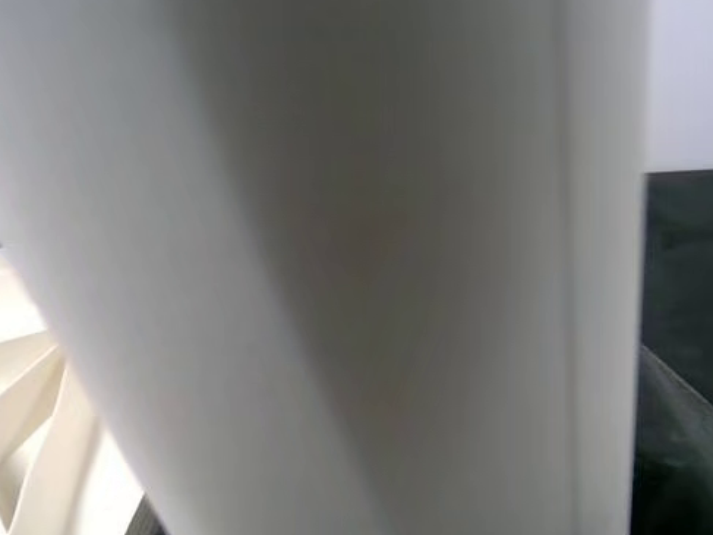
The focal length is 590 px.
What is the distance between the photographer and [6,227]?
1.93 inches

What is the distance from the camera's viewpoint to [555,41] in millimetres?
45

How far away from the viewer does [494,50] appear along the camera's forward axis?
44mm

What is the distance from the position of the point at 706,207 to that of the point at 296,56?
43.6 cm

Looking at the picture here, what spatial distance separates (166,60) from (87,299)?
21 mm

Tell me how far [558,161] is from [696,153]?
1.363 ft

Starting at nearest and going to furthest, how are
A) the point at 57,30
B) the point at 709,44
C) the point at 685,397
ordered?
the point at 57,30, the point at 685,397, the point at 709,44

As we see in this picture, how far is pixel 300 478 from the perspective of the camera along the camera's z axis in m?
0.056

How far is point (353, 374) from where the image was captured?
0.171 ft

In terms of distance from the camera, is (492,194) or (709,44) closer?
(492,194)

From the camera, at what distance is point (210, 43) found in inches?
1.66

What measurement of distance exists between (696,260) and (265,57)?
0.413m

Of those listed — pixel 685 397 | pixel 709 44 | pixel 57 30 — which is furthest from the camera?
pixel 709 44

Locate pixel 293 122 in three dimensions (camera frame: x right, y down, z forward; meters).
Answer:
(-0.005, -0.011, 0.044)

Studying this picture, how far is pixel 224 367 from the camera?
0.051m

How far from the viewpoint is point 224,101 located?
44 millimetres

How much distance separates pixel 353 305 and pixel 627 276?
0.026m

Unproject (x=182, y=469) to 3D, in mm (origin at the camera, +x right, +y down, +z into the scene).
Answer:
(-17, 20, 56)

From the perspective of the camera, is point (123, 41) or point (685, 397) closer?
point (123, 41)

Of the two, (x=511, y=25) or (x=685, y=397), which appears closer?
(x=511, y=25)

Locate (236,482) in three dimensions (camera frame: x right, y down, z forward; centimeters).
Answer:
(-1.2, 2.1, 5.6)

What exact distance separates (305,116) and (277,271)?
1.2 centimetres

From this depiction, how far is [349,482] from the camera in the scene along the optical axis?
0.056 m
